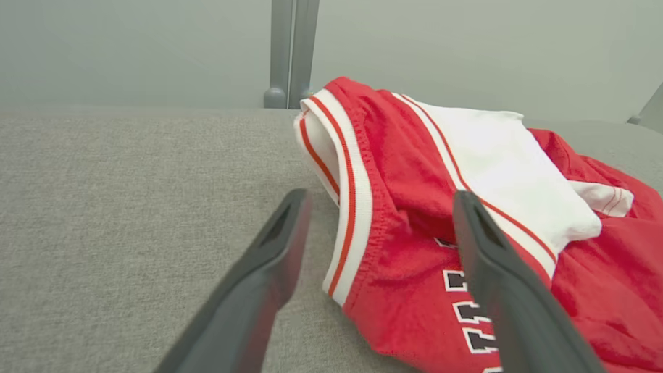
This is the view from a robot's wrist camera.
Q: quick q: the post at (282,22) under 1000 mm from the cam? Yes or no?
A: yes
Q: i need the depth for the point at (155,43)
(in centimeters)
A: 58 cm
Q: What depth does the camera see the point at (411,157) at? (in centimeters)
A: 20 cm
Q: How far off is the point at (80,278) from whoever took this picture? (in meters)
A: 0.20 m
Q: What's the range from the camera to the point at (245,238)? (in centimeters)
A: 24 cm
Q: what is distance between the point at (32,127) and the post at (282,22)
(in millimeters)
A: 401 mm
